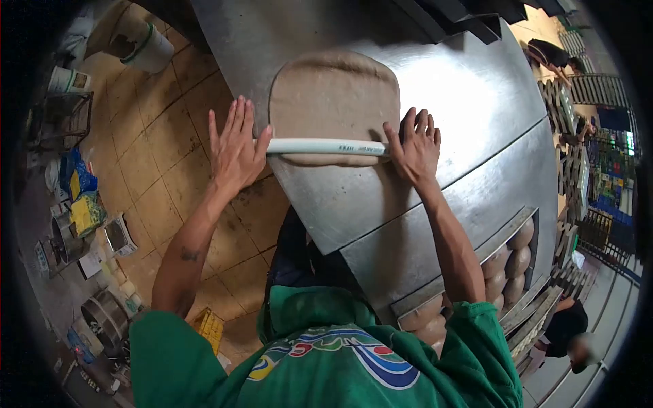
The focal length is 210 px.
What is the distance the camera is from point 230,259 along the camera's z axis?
4.117 ft

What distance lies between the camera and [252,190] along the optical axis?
1189 millimetres

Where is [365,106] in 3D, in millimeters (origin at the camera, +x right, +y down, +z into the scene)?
(65, -195, 350)

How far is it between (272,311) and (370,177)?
37.1 centimetres

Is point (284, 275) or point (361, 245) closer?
point (361, 245)

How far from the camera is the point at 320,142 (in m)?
0.341

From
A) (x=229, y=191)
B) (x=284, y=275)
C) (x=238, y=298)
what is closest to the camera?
(x=229, y=191)

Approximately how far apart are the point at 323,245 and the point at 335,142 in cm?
19.8

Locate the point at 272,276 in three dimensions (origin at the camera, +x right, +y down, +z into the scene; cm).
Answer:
(-16.9, 19.1, 58.0)

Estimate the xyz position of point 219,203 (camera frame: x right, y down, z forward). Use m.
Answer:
(-0.168, -0.013, 0.287)

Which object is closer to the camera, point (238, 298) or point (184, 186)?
point (184, 186)

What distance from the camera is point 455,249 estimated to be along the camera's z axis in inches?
11.58

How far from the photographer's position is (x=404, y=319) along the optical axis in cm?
45.9

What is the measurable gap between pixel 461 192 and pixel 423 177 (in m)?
0.179

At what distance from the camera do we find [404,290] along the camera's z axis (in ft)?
1.544

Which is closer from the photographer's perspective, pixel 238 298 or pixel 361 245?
pixel 361 245

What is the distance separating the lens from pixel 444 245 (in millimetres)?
313

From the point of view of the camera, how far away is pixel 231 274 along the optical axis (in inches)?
50.48

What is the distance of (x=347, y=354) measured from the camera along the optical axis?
21.8 centimetres

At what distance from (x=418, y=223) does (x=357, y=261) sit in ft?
0.513

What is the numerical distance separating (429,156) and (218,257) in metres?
1.349

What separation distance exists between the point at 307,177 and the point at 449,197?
32.0 cm

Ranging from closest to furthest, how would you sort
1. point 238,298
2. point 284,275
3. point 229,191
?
point 229,191 < point 284,275 < point 238,298
